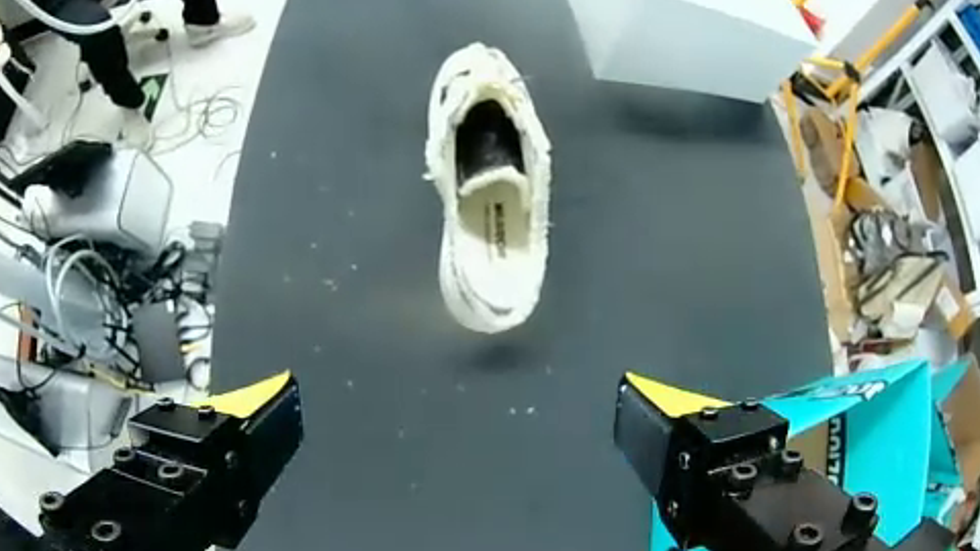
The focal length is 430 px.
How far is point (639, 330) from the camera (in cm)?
36.3
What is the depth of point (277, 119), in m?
0.395
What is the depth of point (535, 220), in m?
0.312
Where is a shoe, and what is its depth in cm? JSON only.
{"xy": [490, 146], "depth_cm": 32.9}
